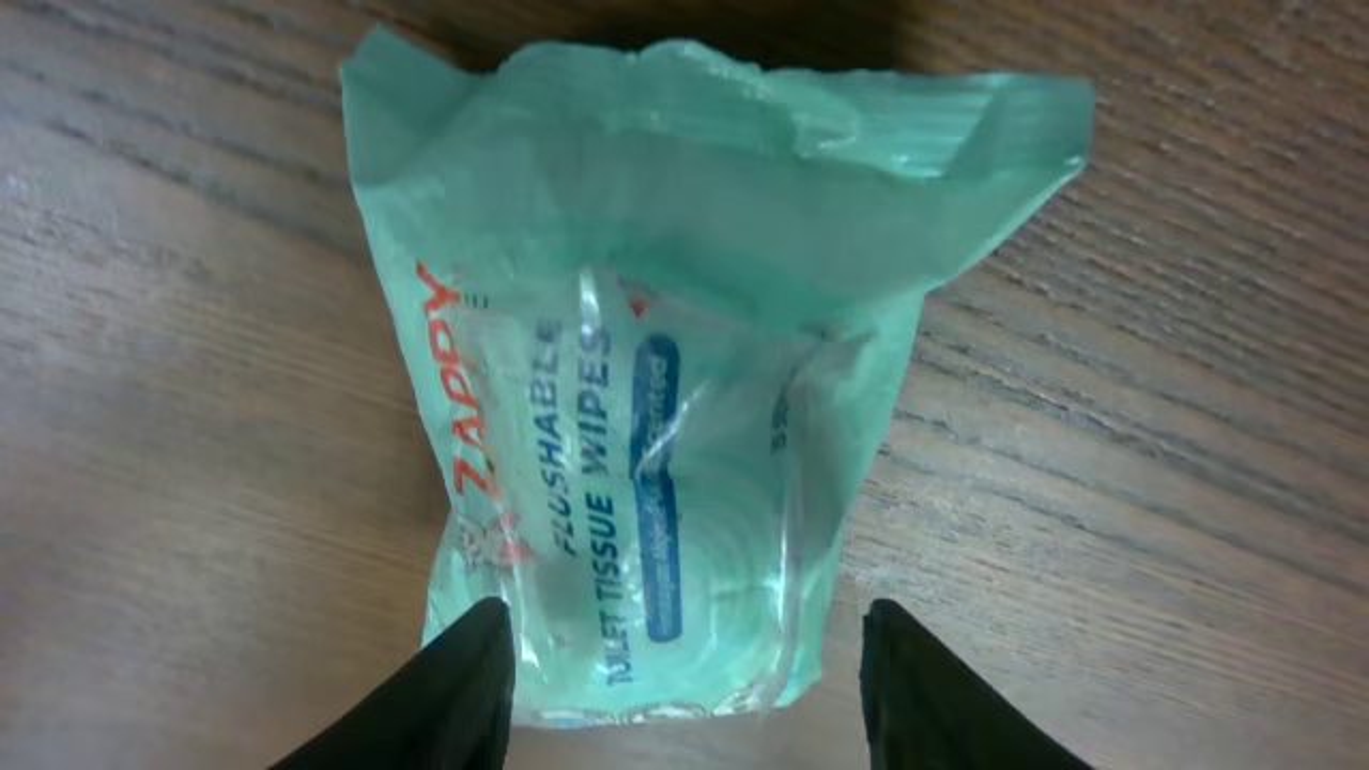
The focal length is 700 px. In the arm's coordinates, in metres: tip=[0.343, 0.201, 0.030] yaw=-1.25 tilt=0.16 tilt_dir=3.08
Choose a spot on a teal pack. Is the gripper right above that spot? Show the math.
Teal pack: pixel (672, 223)
Spot straight below the gripper: (677, 629)
Offset right in the image ≈ -0.002 m
Offset up in the image ≈ 0.052 m
Image right, in the arm's axes = (cos(yaw), sin(yaw)) = (cos(-1.25), sin(-1.25)) = (0.315, -0.949)
Image up, in the arm's axes = (-sin(yaw), cos(yaw)) = (0.949, 0.315)
Move = offset right × image right + offset up × image up = -0.002 × (0.315, -0.949) + 0.052 × (0.949, 0.315) = (0.049, 0.018) m
Target = tip + move = (0.343, 0.201) + (0.049, 0.018) = (0.392, 0.219) m
Length of the move = √(0.049² + 0.018²) = 0.052 m
Lined up (within 0.02 m)? 0.052 ≥ 0.02, so no
